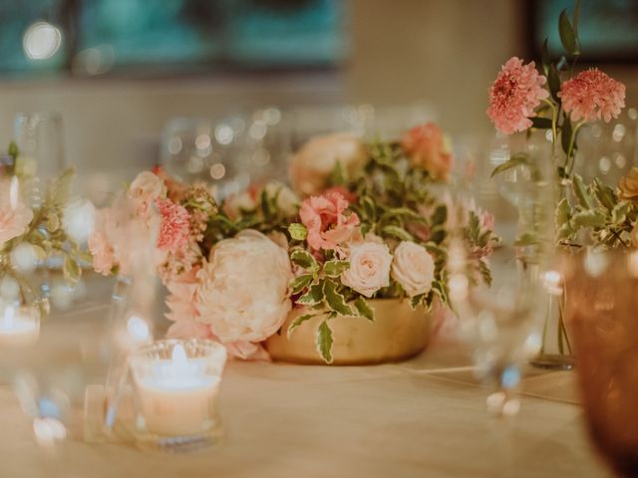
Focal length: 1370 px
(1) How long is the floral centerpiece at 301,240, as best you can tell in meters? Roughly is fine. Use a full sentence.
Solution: The length of the floral centerpiece at 301,240 is about 0.30 meters.
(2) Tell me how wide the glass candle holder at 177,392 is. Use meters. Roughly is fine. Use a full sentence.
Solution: The glass candle holder at 177,392 is approximately 0.05 meters in width.
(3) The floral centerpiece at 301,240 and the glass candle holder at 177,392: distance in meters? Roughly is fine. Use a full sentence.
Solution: The Euclidean distance from the floral centerpiece at 301,240 to the glass candle holder at 177,392 measures 0.19 meters.
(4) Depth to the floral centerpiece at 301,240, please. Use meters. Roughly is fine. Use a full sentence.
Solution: The camera depth at the floral centerpiece at 301,240 is 1.04 meters.
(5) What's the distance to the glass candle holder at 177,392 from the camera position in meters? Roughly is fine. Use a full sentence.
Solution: The distance between the camera and the glass candle holder at 177,392 comes out to 0.89 meters.
